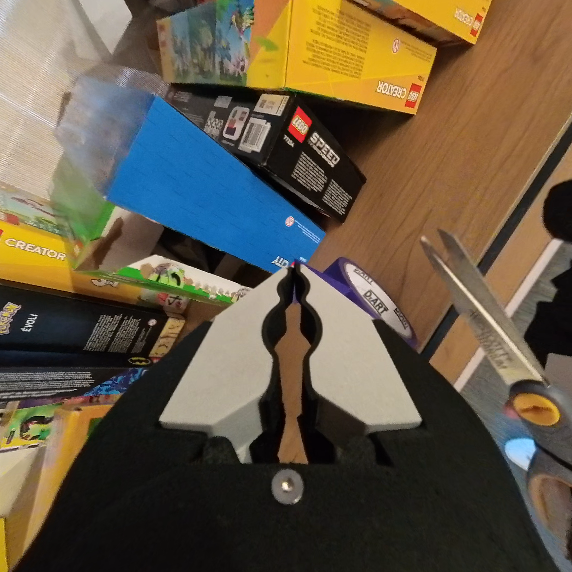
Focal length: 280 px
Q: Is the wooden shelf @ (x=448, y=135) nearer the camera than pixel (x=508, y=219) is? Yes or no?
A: no
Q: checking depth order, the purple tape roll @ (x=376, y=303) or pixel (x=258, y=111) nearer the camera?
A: the purple tape roll @ (x=376, y=303)
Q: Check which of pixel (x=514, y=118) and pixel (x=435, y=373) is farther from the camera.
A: pixel (x=514, y=118)
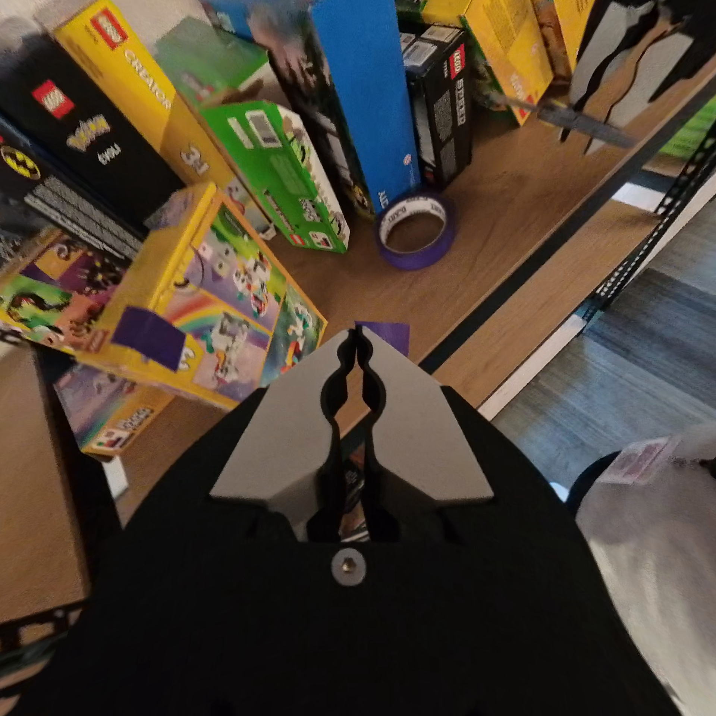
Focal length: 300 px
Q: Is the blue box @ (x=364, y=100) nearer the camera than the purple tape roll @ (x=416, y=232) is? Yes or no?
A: yes
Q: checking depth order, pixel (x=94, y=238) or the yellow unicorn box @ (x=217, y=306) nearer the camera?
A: the yellow unicorn box @ (x=217, y=306)
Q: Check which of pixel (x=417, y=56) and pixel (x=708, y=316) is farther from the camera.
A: pixel (x=708, y=316)
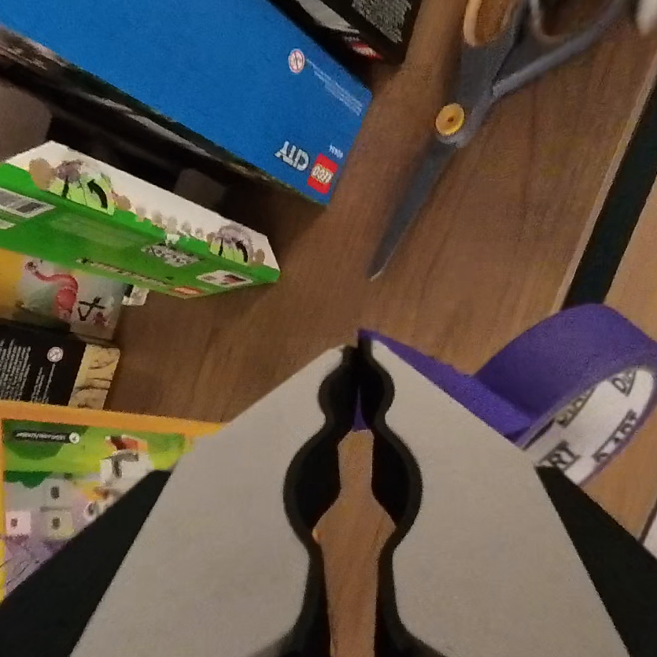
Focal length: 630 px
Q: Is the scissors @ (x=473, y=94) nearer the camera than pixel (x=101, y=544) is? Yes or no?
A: no
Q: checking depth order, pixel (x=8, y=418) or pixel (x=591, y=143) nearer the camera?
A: pixel (x=8, y=418)
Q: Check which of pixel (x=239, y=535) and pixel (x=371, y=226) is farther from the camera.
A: pixel (x=371, y=226)
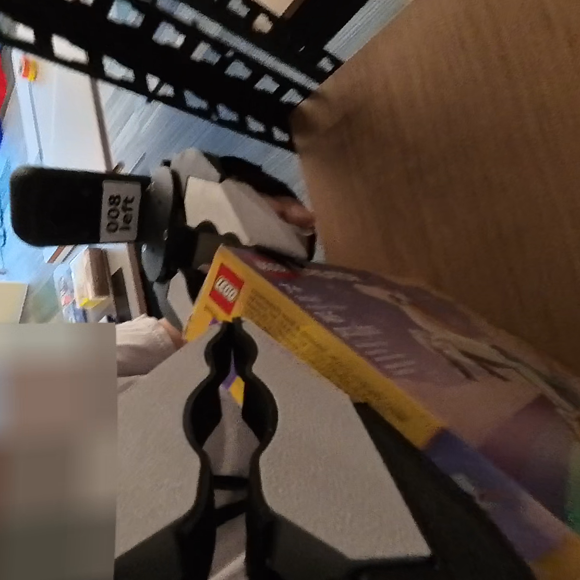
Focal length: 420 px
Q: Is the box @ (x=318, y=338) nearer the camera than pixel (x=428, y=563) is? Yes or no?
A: no
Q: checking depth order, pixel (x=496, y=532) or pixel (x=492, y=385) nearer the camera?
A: pixel (x=496, y=532)
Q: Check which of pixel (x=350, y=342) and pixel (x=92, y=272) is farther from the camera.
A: pixel (x=92, y=272)
